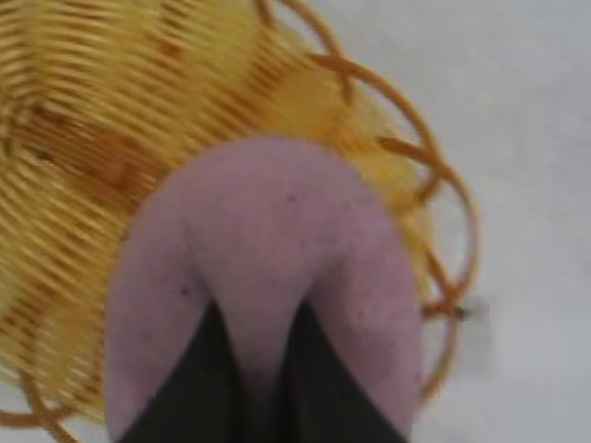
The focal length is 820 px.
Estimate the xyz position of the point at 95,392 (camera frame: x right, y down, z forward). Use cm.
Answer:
(-5.3, 4.5, 22.4)

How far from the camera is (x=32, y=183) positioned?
228 millimetres

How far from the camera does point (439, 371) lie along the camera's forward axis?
24.6cm

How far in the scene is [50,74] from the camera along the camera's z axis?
0.739 ft

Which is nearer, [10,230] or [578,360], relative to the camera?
[10,230]

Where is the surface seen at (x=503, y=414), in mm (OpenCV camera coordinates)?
(61, 56, 252)

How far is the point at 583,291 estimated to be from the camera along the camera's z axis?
254 millimetres

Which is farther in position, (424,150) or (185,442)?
(424,150)

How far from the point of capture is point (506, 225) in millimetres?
250

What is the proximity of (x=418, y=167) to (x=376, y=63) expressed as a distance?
0.03 meters

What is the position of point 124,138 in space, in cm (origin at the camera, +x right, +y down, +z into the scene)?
(-4.8, -2.3, 22.9)

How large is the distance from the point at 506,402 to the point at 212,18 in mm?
141

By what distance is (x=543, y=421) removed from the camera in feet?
0.83

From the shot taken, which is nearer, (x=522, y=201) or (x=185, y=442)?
(x=185, y=442)

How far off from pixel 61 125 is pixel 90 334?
0.06m

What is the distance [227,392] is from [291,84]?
0.480ft

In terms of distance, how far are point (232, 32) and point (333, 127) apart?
0.04 m

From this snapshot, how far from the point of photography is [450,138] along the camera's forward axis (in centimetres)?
24.6

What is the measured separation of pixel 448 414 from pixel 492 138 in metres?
0.08

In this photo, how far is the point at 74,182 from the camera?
0.23m

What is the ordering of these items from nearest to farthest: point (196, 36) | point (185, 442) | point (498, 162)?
point (185, 442) < point (196, 36) < point (498, 162)

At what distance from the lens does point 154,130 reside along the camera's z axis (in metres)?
0.23

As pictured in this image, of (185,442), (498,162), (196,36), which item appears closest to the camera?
(185,442)
